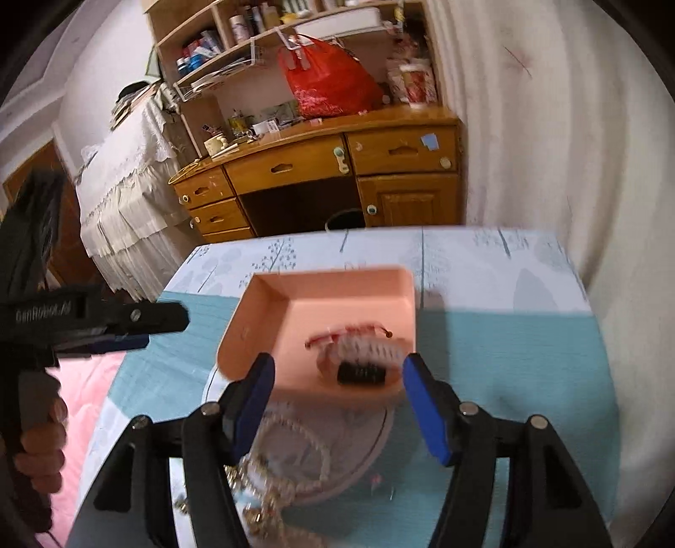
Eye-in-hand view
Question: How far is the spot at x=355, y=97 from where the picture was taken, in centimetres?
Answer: Somewhere near 73.1 centimetres.

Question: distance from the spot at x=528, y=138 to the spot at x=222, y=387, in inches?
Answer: About 22.5 inches apart.

